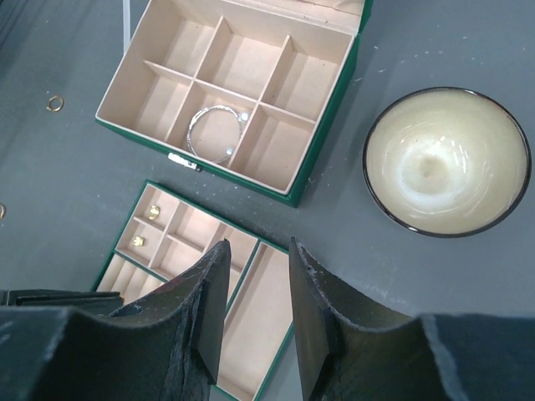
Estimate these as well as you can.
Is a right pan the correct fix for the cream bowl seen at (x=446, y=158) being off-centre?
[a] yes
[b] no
[a] yes

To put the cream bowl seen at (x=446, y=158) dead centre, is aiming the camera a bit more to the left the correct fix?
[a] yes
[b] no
[b] no

